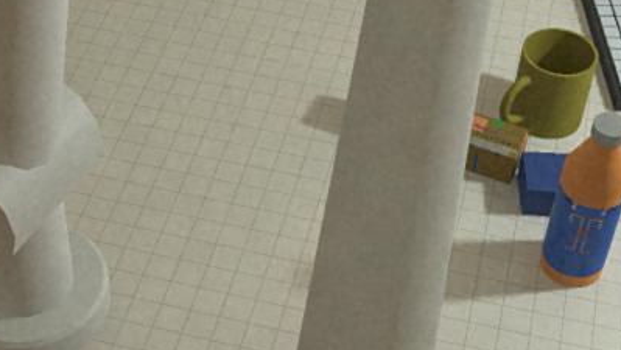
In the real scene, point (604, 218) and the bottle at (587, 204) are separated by 24 millimeters, point to point.
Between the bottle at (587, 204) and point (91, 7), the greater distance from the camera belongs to point (91, 7).
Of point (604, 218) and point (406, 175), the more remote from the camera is point (604, 218).
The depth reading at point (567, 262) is 1147 millimeters.
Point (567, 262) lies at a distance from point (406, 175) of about 652 millimeters.
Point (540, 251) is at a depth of 1198 millimeters.
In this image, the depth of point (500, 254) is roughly 1193 millimeters.
